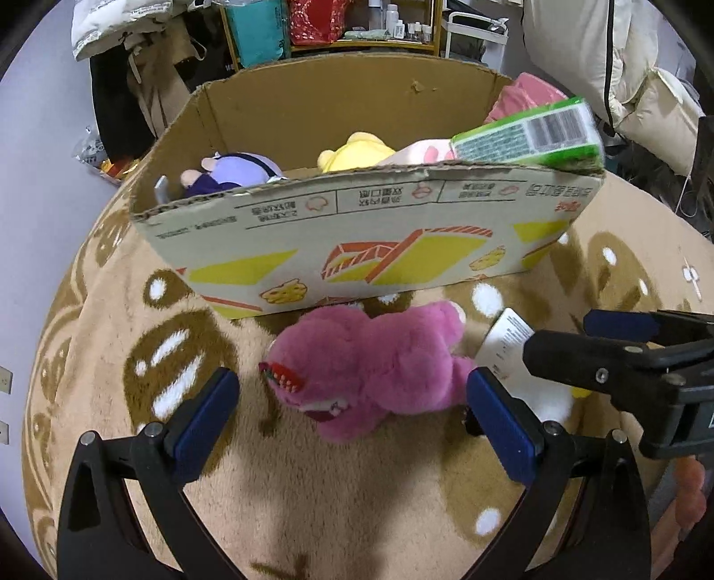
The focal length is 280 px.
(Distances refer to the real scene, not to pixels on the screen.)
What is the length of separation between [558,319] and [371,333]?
15.7 cm

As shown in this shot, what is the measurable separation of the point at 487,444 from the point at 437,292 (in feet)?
0.36

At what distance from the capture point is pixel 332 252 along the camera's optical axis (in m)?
0.13

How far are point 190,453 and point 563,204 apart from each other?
0.20 meters

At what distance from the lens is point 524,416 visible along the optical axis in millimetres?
68

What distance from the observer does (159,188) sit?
0.315 ft

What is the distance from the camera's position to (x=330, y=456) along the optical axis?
0.14 meters

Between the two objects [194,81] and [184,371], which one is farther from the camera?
[194,81]

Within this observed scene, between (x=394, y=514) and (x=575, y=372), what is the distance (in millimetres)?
126

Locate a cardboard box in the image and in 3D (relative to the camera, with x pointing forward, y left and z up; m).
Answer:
[366, 241], at (0.123, -0.006, 0.023)

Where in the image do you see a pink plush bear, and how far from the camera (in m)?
(375,370), 0.122 m

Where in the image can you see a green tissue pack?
[530,138]

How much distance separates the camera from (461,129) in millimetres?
214

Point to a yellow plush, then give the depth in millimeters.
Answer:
(357, 151), 166 millimeters

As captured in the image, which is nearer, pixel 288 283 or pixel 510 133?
pixel 510 133

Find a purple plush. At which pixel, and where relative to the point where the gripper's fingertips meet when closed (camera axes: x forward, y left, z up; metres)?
(236, 171), offset (0.010, 0.068, 0.105)

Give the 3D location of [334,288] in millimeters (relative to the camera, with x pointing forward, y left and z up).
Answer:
(159, 11, 1)

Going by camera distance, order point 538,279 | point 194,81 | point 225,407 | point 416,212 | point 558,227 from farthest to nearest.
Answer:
point 194,81 > point 538,279 > point 558,227 > point 416,212 > point 225,407

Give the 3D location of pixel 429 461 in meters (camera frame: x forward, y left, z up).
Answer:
(0.135, -0.045, -0.101)

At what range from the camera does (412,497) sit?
0.410ft

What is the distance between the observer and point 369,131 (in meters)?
0.21

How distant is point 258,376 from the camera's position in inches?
6.36
